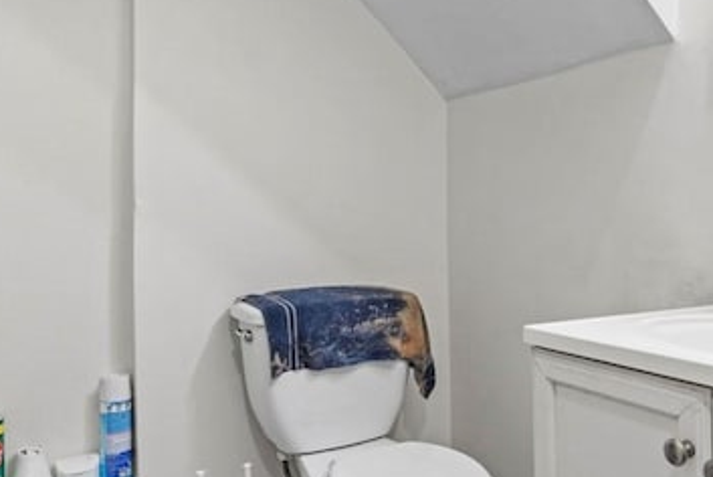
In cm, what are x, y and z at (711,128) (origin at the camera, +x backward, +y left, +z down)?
(-127, -71, -22)

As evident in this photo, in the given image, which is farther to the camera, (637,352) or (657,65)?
(657,65)

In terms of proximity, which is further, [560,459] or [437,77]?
[437,77]

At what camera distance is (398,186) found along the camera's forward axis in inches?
82.7

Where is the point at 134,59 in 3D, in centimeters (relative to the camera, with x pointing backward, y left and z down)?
(-179, 56, -46)

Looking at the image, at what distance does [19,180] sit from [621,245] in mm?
1455

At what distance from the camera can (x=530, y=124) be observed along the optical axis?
5.77ft

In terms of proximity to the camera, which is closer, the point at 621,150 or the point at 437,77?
the point at 621,150

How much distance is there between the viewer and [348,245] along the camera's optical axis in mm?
2034

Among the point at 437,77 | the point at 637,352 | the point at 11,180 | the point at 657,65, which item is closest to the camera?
the point at 637,352

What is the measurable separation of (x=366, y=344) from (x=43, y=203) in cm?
88

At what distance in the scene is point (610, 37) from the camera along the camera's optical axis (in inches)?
57.8

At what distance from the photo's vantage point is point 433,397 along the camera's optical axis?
6.98 ft

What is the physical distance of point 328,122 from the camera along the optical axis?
2.01 metres

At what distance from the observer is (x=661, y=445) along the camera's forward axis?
0.81 m

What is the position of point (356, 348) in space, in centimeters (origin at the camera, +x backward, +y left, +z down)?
(-174, -1, 28)

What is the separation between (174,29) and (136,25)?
0.30 feet

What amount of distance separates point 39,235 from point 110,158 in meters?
0.26

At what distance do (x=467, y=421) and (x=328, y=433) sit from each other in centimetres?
54

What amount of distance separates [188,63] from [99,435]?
99cm

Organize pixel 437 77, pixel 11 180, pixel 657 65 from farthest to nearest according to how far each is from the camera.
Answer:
pixel 437 77
pixel 11 180
pixel 657 65

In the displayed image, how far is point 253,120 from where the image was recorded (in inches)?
75.4

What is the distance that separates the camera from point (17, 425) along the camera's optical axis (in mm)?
1755
